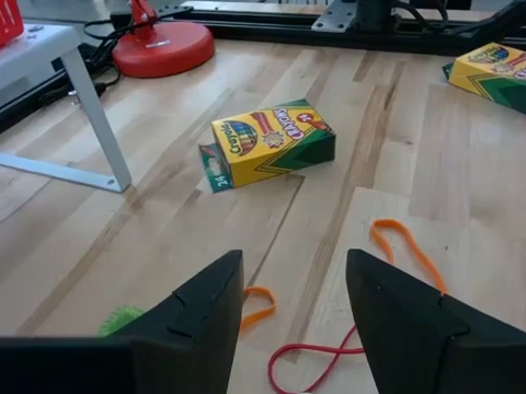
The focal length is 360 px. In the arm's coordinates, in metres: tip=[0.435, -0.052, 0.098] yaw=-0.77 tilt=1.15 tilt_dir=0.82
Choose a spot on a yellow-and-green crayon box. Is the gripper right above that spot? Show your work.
Yellow-and-green crayon box: pixel (275, 140)
Going straight down, the gripper lands at: (298, 389)
Gap right in the picture ≈ -0.006 m
Gap up in the picture ≈ 0.192 m
Picture right, in the arm's axes = (cos(yaw), sin(yaw)) = (cos(-0.77), sin(-0.77)) = (0.718, -0.696)
Picture up, in the arm's axes = (-sin(yaw), cos(yaw)) = (0.696, 0.718)
Move = gap right × picture right + gap up × picture up = -0.006 × (0.718, -0.696) + 0.192 × (0.696, 0.718) = (0.129, 0.142) m
Target = tip + move = (0.435, -0.052) + (0.129, 0.142) = (0.564, 0.090) m
Length of the move = √(0.129² + 0.142²) = 0.192 m
Lined up (within 0.02 m)? 0.192 ≥ 0.02, so no
